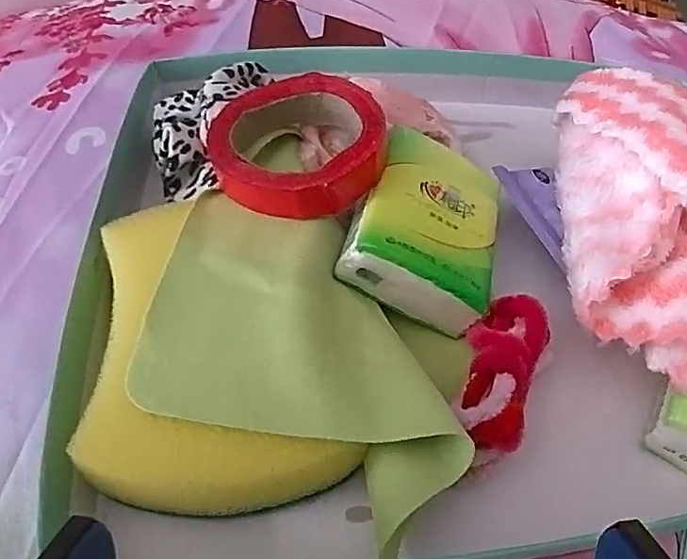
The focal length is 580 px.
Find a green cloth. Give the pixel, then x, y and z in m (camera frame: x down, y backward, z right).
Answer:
(265, 337), at (0.015, -0.150, -0.020)

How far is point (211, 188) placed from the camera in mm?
186

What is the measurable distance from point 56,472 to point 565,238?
17.0cm

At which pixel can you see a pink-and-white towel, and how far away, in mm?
(661, 214), 167 mm

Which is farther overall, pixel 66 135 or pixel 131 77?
pixel 131 77

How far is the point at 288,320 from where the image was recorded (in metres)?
0.15

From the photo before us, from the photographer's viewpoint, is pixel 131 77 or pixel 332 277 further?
pixel 131 77

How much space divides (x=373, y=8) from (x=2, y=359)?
310 mm

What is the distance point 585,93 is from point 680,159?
0.06 meters

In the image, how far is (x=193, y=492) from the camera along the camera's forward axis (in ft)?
0.44

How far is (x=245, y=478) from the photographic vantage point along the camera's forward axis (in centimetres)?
13.2

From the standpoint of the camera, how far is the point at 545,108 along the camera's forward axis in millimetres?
290

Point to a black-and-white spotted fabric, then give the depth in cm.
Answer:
(183, 124), 20.7 cm

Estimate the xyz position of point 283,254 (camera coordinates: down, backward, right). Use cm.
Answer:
(-0.8, -16.9, -1.8)

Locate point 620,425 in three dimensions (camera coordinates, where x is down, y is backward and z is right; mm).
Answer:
(46, -170, 91)

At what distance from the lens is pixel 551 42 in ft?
1.15

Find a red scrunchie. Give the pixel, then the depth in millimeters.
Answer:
(504,367), 161 millimeters

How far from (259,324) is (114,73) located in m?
0.22

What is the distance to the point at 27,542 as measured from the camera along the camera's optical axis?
5.47 inches

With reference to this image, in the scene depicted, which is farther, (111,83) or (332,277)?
(111,83)

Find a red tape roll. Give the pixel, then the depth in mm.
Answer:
(298,145), 199 mm

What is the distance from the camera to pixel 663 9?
1.744ft

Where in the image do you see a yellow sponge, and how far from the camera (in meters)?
[188,452], 0.132 meters
